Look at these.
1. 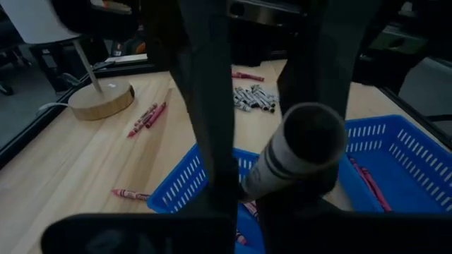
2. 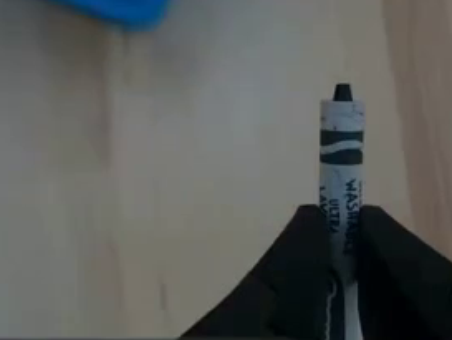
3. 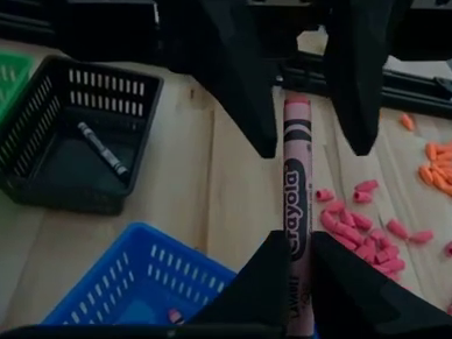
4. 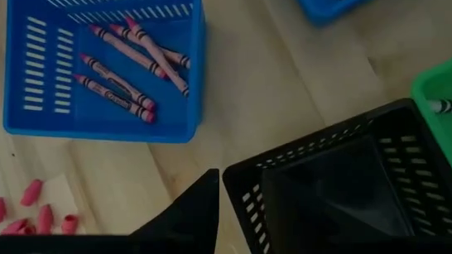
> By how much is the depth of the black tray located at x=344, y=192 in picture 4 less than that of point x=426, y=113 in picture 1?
1.546 m
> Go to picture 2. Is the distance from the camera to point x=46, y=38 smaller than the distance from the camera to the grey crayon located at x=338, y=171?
no
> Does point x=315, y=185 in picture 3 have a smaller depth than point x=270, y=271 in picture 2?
no
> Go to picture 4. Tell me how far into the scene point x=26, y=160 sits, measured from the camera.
0.262 m
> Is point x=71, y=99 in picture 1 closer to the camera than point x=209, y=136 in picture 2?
no
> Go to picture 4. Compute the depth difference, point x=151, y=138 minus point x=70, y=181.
-0.080 m
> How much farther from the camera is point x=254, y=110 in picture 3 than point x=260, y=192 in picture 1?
0.033 m
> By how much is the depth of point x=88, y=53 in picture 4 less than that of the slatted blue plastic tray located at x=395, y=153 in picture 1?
0.072 m
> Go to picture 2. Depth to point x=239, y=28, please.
0.206 m
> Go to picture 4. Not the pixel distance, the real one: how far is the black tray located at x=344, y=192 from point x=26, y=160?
0.295 m
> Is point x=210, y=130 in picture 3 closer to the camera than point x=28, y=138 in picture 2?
no
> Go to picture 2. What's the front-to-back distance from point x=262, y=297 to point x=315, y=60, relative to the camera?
0.137 m
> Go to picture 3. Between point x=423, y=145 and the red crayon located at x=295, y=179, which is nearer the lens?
the red crayon located at x=295, y=179
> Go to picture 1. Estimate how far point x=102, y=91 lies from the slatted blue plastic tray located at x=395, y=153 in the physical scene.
0.583 m
